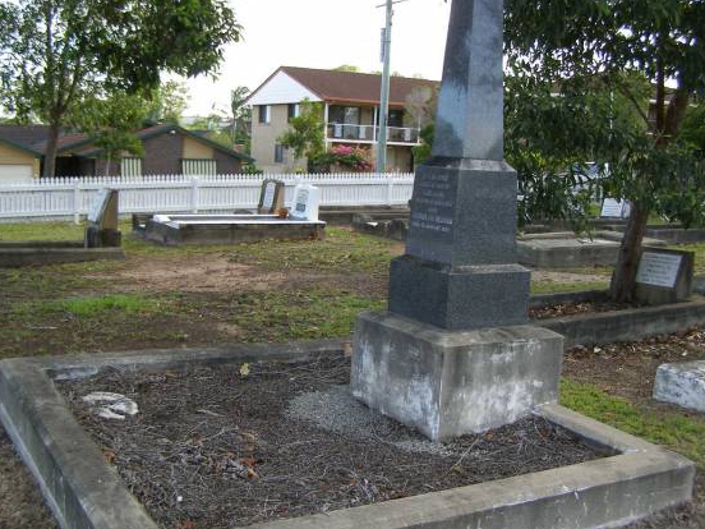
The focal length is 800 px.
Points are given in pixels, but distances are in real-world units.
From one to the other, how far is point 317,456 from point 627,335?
4841mm

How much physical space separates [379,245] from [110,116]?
11.9 m

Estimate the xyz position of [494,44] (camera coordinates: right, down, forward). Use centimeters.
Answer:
(87, -135, 486)

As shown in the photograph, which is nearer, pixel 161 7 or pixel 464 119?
pixel 464 119

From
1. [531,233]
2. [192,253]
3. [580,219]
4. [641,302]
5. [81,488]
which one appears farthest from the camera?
[531,233]

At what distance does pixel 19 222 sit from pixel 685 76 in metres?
15.8

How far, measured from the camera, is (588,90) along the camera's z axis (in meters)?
7.65

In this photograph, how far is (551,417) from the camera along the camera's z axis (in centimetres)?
487

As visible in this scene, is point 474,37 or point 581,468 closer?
point 581,468

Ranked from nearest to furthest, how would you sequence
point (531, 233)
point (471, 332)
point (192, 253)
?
1. point (471, 332)
2. point (192, 253)
3. point (531, 233)

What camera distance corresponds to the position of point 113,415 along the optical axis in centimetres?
467

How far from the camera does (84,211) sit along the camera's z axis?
64.2ft

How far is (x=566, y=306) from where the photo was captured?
887 cm

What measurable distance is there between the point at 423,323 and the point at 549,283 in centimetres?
732

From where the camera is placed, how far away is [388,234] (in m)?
17.1

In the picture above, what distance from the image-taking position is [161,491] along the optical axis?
3698 mm

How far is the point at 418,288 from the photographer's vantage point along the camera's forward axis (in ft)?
16.3

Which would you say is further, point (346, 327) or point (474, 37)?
point (346, 327)

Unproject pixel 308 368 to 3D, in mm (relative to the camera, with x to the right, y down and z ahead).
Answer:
(-323, 763, 5836)

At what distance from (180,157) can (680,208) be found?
32874 mm

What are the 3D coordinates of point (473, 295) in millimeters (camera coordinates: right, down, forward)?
(727, 188, 4801)

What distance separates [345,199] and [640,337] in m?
16.1

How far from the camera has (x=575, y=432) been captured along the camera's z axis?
4633 millimetres
